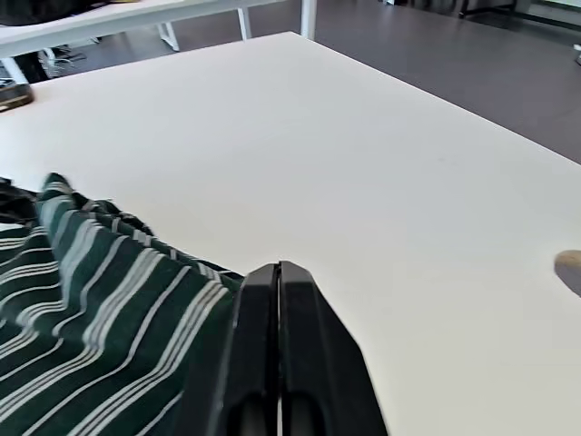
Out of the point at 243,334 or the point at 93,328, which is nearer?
the point at 243,334

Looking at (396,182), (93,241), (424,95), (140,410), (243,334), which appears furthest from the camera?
(424,95)

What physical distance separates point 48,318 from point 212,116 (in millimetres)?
287

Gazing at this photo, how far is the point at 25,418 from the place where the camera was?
0.116 metres

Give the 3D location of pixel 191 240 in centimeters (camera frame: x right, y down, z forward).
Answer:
(-7.6, 0.3, 21.4)

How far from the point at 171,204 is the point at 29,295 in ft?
0.381

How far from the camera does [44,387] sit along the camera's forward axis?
0.128 meters

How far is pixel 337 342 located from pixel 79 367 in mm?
143

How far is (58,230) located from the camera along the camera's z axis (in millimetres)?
172

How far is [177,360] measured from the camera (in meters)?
0.131

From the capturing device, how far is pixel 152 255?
0.524 feet

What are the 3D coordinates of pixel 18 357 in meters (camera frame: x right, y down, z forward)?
(-0.133, 0.059, 0.133)

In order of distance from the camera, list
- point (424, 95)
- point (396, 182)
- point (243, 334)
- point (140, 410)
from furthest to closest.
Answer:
point (424, 95) > point (396, 182) > point (140, 410) > point (243, 334)

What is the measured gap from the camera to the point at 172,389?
0.125 metres

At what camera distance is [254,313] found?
0.068m

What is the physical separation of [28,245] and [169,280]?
114 mm

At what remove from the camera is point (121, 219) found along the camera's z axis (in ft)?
0.687

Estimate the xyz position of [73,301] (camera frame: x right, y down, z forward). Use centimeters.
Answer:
(-12.1, 3.6, 15.5)

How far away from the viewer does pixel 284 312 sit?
0.221 ft

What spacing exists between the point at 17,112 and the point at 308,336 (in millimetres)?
577

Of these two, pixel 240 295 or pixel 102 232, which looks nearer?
pixel 240 295

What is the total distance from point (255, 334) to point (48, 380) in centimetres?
13.7

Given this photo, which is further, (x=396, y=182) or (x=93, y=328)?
(x=396, y=182)
